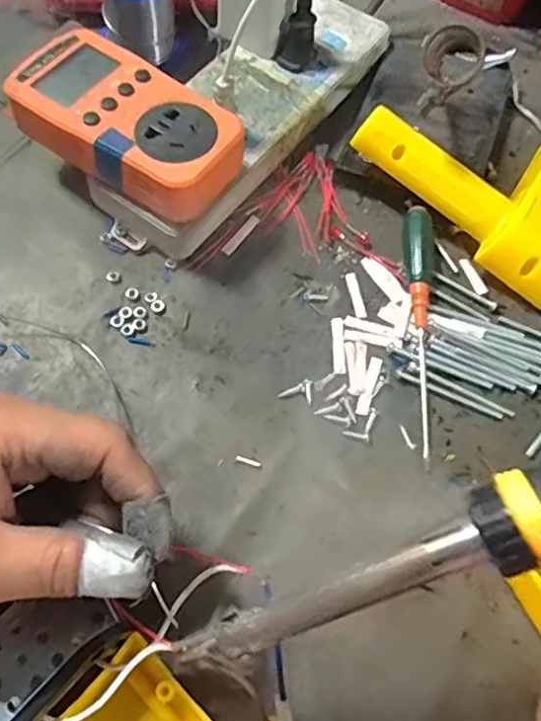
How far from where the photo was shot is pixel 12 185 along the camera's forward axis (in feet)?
1.140

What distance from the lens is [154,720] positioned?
0.245 meters

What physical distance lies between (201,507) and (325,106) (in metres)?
0.259

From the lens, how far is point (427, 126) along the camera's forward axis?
383 mm

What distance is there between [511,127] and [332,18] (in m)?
0.145

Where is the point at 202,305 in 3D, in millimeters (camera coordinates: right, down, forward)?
(-38, -31, 327)

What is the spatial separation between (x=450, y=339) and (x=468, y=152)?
0.442 ft

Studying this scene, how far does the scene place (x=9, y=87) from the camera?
0.297m

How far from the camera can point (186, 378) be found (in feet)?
1.011

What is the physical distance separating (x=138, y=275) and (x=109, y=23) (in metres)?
0.198

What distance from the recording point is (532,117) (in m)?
0.410

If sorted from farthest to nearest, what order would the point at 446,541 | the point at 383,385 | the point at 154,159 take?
the point at 383,385, the point at 154,159, the point at 446,541

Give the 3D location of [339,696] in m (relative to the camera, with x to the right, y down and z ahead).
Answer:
(0.027, 0.138, 0.256)

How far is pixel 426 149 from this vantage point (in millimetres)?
333

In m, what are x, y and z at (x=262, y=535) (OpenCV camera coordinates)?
(-0.005, 0.081, 0.281)

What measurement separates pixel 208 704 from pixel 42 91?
0.304m

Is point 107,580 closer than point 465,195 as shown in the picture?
Yes

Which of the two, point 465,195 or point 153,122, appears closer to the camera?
point 153,122

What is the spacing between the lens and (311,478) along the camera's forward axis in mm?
294

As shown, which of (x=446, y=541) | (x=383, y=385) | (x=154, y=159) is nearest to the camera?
(x=446, y=541)

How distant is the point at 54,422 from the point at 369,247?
23.2 centimetres

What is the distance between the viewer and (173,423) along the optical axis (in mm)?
298

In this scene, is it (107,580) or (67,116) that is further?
(67,116)
